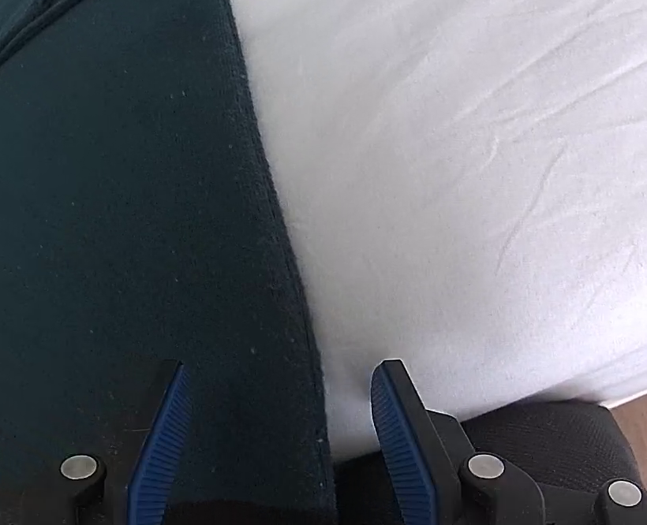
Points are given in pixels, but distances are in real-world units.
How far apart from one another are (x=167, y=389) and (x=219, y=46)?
15.1cm

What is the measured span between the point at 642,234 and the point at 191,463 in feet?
0.50

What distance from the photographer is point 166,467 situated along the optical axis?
90mm

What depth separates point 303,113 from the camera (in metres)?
0.17

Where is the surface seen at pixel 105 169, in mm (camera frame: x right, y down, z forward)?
(-95, -41, 197)

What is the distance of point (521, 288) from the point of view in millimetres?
127

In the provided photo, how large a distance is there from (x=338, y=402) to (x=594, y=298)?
0.258ft

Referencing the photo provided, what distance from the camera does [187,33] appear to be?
203 millimetres

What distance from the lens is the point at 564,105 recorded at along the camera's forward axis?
13.5cm

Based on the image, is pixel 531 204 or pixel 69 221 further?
pixel 69 221

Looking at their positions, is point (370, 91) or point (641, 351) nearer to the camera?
point (641, 351)

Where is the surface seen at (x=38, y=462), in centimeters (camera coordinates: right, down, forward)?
(-11.9, 8.6, 16.9)

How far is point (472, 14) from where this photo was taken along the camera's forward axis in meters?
0.16

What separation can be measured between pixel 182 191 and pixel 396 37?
9.9 cm

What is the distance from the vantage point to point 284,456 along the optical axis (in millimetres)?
134

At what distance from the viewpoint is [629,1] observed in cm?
13.3

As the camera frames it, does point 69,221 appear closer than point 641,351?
No
